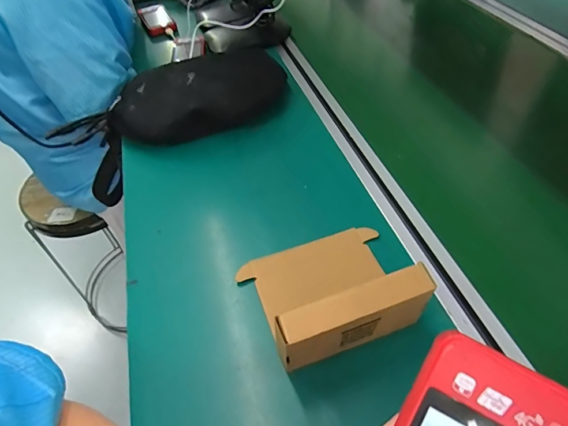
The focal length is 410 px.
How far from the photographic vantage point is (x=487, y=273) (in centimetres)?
116.8

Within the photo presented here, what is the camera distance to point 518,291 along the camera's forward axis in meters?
1.085

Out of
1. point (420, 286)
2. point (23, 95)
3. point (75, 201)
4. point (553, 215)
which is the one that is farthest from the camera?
point (553, 215)

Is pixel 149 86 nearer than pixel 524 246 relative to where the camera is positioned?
Yes

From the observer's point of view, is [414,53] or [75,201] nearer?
[75,201]

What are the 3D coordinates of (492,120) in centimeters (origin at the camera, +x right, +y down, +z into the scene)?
(55.6, -24.5, 108.8)

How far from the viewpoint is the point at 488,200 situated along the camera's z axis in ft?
3.825

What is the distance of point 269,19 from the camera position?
2.636 ft

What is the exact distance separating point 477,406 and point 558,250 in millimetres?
1008

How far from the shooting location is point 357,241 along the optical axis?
45.5 cm

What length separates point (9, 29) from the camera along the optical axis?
0.621 meters

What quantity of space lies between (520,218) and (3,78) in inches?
46.77

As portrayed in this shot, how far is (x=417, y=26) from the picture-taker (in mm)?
1126

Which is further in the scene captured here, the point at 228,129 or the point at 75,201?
the point at 75,201

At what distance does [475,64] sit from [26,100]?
101.5 cm

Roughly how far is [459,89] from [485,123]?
0.118 m

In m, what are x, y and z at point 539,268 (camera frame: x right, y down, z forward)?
(0.645, 0.139, 1.031)

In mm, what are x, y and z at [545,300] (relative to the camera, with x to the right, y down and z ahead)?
(648, 216, 1010)

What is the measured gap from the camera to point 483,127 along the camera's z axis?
1.120 m

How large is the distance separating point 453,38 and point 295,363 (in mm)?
1017

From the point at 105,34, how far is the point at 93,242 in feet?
2.730

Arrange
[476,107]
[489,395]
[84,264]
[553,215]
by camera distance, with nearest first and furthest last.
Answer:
[489,395] → [553,215] → [476,107] → [84,264]

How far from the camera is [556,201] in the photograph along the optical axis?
985mm
